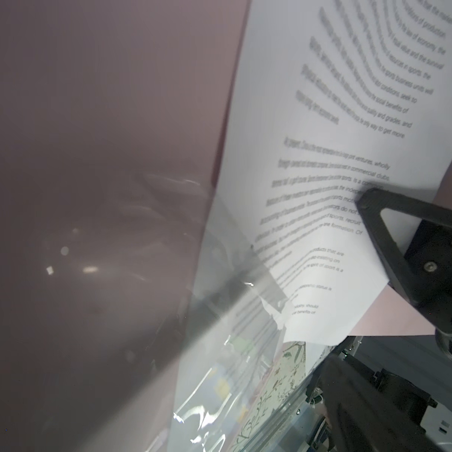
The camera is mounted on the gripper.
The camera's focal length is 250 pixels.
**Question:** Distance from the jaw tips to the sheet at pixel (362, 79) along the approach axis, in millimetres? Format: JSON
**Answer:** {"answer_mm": 71}

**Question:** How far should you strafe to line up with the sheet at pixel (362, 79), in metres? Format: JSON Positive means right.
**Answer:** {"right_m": 0.076}

